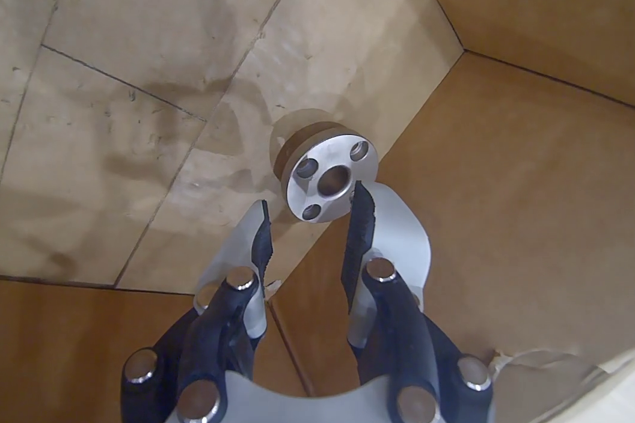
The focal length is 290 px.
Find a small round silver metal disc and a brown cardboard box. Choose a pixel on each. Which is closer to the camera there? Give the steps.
Small round silver metal disc: at (328, 180), depth ≈ 15.9 cm
Brown cardboard box: at (543, 173), depth ≈ 12.6 cm
Compare the depths: 12.6 < 15.9
Answer: brown cardboard box
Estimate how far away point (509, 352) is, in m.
0.120
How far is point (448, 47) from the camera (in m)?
0.162
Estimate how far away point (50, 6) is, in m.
0.085
